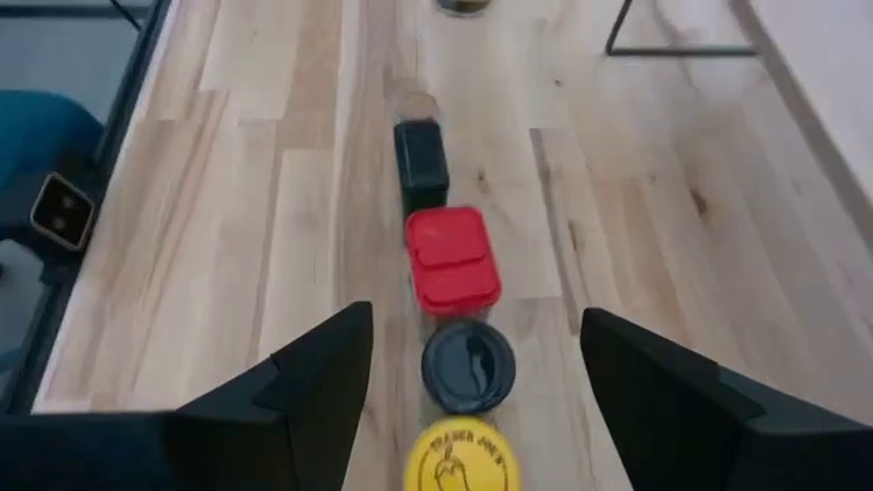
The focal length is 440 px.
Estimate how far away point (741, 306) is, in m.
0.336
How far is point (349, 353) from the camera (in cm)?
8.4
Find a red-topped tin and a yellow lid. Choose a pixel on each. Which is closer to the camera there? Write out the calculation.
Red-topped tin: pixel (456, 278), depth ≈ 25.0 cm
Yellow lid: pixel (461, 457), depth ≈ 18.3 cm
Depths: 18.3 < 25.0
Closer: yellow lid
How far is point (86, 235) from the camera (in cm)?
33.2
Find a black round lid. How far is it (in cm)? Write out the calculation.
Location: (468, 359)
Opposite edges: (468, 319), (468, 413)
Apparent size = 413 − 319 = 94 px
Physical size ≈ 4.3 cm
Depth = focal length × physical size / apparent size = 440 × 4.3 / 94 = 20.1 cm
